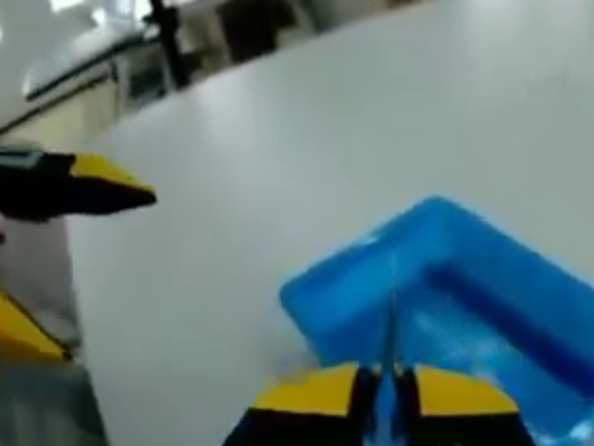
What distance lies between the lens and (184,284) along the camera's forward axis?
351 mm

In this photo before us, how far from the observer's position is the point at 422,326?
26.1cm

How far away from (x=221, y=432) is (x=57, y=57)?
35.28 inches

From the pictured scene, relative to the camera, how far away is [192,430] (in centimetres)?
24.8

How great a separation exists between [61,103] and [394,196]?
4.280m

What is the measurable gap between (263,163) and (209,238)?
11.6 cm

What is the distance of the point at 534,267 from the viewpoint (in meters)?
0.214

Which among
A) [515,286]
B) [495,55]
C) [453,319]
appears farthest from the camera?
[495,55]

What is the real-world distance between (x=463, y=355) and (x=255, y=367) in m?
0.128

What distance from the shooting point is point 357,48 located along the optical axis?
0.688 metres

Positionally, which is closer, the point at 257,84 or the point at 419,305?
the point at 419,305

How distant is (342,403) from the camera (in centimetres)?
8.9

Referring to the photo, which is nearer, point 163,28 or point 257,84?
point 257,84

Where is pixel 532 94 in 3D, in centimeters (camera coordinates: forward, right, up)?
(44.2, 27.1, 14.4)

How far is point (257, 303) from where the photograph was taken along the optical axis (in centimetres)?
31.7

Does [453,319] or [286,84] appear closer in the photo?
[453,319]

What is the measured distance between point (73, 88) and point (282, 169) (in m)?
4.063

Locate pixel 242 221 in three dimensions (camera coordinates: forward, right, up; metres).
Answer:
(0.397, -0.049, 0.000)

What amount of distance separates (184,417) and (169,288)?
12.2 cm

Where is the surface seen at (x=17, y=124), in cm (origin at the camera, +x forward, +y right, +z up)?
(354.6, -271.9, 79.0)

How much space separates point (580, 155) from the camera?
33.9 cm

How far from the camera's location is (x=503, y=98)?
450 millimetres

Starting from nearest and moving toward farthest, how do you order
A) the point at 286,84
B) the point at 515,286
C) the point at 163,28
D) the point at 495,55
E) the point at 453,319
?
the point at 515,286, the point at 453,319, the point at 495,55, the point at 286,84, the point at 163,28
